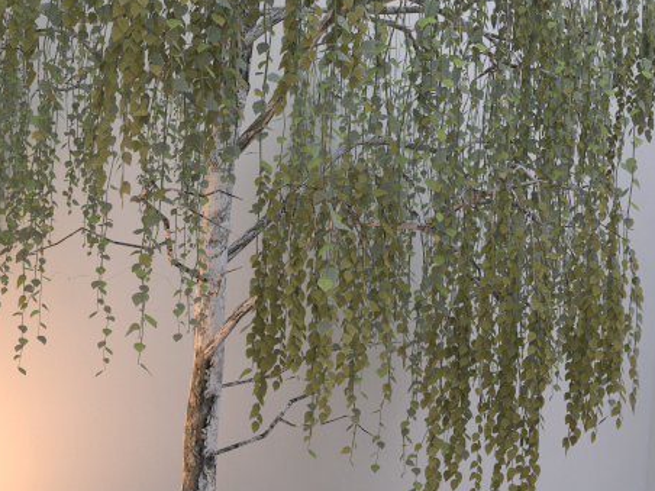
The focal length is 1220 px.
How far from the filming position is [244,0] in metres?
3.32

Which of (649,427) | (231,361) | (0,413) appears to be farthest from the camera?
(649,427)

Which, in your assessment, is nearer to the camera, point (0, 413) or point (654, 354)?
point (0, 413)

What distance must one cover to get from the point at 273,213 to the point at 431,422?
21.2 inches

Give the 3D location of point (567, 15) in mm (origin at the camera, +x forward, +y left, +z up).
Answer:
(3178, -596, 589)

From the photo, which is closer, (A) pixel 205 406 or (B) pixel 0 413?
(A) pixel 205 406

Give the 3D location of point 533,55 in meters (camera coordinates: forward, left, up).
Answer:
(2.84, -0.46, 0.43)

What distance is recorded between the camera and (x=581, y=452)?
4.45 m

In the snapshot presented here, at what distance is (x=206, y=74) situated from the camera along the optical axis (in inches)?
95.7

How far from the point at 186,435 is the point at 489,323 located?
1.07m

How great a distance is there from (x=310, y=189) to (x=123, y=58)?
1.44ft

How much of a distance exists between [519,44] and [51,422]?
168 centimetres

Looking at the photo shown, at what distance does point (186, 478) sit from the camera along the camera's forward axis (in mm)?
3210

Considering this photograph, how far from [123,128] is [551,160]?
3.25 feet

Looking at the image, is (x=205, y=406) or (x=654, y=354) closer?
(x=205, y=406)

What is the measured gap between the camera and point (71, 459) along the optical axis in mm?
3634

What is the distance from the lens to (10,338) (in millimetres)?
3594

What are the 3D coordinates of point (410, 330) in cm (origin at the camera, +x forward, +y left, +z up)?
(416, -27, -29)

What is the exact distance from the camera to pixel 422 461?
414 centimetres

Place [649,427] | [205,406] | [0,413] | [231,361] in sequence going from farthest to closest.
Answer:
[649,427] > [231,361] > [0,413] > [205,406]

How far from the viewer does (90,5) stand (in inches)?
93.9

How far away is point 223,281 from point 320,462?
0.95m

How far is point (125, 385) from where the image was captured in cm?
372
